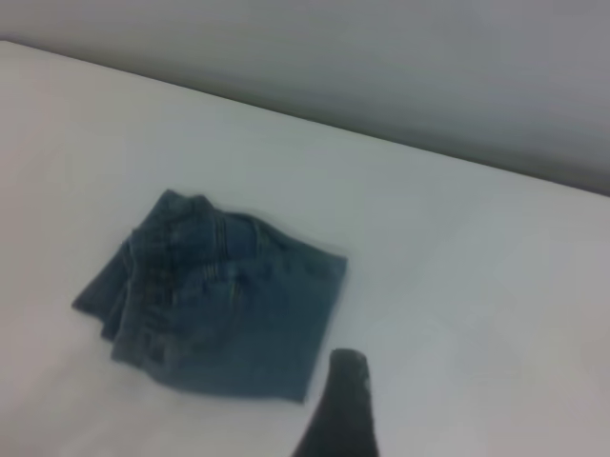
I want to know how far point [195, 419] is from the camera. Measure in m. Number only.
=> 0.613
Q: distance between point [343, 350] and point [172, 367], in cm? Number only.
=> 17.9
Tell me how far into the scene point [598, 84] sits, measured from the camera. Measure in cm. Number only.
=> 62.2
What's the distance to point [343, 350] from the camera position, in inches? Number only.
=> 24.5
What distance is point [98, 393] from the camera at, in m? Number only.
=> 0.638
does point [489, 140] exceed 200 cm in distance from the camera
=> no
